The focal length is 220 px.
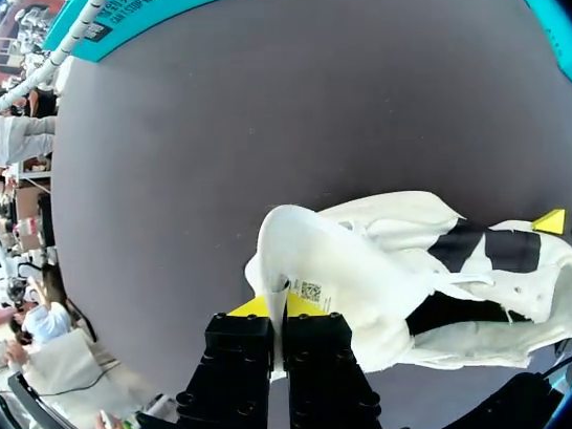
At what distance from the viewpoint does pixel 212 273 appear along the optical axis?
198 mm

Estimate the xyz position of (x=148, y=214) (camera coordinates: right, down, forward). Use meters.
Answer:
(-0.152, 0.001, 0.211)

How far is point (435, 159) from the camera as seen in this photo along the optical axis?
0.449 feet

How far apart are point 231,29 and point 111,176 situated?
0.233 meters

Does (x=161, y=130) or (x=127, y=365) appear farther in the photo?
(x=127, y=365)

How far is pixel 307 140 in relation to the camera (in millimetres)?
160

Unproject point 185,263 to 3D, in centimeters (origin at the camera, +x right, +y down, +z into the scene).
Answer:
(-10.1, 5.1, 20.5)

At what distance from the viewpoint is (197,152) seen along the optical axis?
18.5cm

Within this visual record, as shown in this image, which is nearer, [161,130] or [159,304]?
[161,130]

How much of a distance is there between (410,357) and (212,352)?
158 millimetres

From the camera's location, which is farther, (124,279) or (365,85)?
(124,279)

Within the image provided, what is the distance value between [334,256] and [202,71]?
202mm

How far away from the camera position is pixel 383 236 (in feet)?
0.440

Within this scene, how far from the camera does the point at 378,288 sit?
129 mm

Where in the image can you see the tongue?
(306, 255)

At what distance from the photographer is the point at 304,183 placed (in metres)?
0.165

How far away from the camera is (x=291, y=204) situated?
0.170 metres
